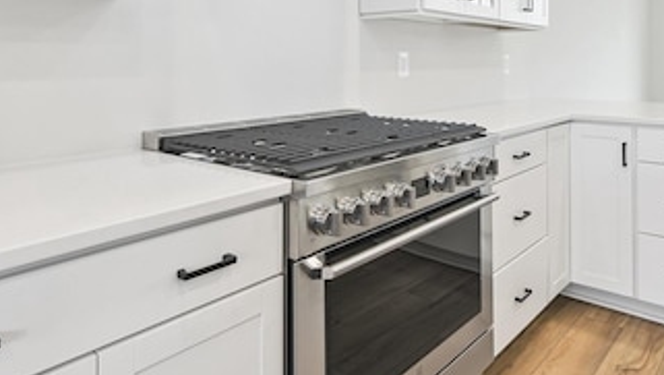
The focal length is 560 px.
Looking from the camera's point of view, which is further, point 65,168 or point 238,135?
point 238,135

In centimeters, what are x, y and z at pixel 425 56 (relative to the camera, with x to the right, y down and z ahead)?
(45, -63, 263)

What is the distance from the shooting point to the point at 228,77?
1820 millimetres

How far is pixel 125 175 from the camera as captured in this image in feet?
4.25

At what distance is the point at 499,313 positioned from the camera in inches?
82.4

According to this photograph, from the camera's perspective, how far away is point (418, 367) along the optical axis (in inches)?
65.7

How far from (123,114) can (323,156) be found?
2.06ft

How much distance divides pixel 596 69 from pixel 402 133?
12.0ft

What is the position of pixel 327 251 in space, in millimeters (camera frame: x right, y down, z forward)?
(-4, 143, 1312)

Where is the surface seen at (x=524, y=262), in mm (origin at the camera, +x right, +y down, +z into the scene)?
(790, 298, 2261)

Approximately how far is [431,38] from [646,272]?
1.48 m

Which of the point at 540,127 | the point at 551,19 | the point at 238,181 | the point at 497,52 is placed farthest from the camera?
the point at 551,19

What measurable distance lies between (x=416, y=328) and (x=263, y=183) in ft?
2.39

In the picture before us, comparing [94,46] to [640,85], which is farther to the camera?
[640,85]

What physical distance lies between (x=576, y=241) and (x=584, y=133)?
53cm

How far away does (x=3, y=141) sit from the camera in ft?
4.53

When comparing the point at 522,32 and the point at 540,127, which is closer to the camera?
the point at 540,127

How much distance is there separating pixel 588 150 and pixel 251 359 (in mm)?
2047

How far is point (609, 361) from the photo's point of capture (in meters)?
2.27

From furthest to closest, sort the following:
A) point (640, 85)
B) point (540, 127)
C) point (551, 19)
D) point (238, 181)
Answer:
1. point (640, 85)
2. point (551, 19)
3. point (540, 127)
4. point (238, 181)

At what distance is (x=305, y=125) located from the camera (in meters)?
1.91

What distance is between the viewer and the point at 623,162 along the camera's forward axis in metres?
2.50

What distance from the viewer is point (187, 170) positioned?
1.34 metres
